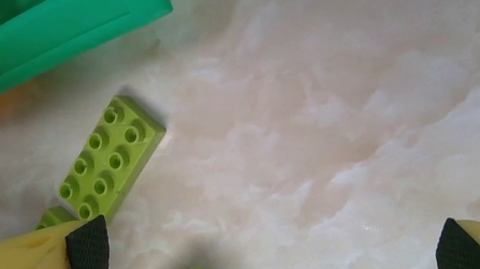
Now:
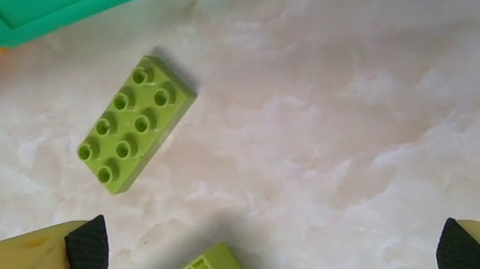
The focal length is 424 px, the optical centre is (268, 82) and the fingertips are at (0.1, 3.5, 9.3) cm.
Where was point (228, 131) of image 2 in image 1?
[197, 161]
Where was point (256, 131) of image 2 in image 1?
[222, 159]
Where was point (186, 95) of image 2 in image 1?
[155, 131]
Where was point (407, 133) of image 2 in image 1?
[360, 152]
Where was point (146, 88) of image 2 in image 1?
[117, 127]
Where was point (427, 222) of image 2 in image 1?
[386, 235]
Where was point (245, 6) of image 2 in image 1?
[204, 42]
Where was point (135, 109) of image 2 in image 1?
[109, 147]
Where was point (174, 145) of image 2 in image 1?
[149, 178]
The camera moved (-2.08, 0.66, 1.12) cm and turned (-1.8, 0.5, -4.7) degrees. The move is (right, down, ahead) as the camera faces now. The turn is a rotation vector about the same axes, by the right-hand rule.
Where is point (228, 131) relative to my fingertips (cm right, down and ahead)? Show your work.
In image 1: (197, 161)
Lens distortion: small
With the camera's turn undone = (197, 161) rotated by (1.8, -0.5, 4.7) degrees = (188, 141)
Parallax in x = 188 - 228 = -40 px
Pixels from centre = 188 - 268 = -80 px
Depth = (focal length * move right - pixels from centre * move ahead) / parallax = (424 * (-2.08) - (-80) * 1.12) / (-40) = (-881.92 - (-89.6)) / (-40) = -792.32 / (-40) = 19.8 cm
Right of the camera = (x - centre x) * depth / focal length = (228 - 268) * 19.8 / 424 = -1.9 cm
Down from the camera = (y - centre y) * depth / focal length = (131 - 82) * 19.8 / 424 = 2.3 cm
From the fingertips = (right, down, depth) - fingertips = (-1.9, 2.3, 19.8) - (0.1, 3.5, 9.3) = (-2.0, -1.2, 10.5) cm
Is that point where the fingertips would close? no
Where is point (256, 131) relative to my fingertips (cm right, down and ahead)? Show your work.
In image 1: (222, 159)
Lens distortion: small
With the camera's turn undone = (222, 159) rotated by (1.8, -0.5, 4.7) degrees = (213, 141)
Parallax in x = 213 - 256 = -43 px
Pixels from centre = 213 - 268 = -55 px
Depth = (focal length * move right - pixels from centre * move ahead) / parallax = (424 * (-2.08) - (-55) * 1.12) / (-43) = (-881.92 - (-61.6)) / (-43) = -820.32 / (-43) = 19.1 cm
Right of the camera = (x - centre x) * depth / focal length = (256 - 268) * 19.1 / 424 = -0.5 cm
Down from the camera = (y - centre y) * depth / focal length = (131 - 82) * 19.1 / 424 = 2.2 cm
From the fingertips = (right, down, depth) - fingertips = (-0.5, 2.2, 19.1) - (0.1, 3.5, 9.3) = (-0.6, -1.3, 9.8) cm
Is that point where the fingertips would close? no
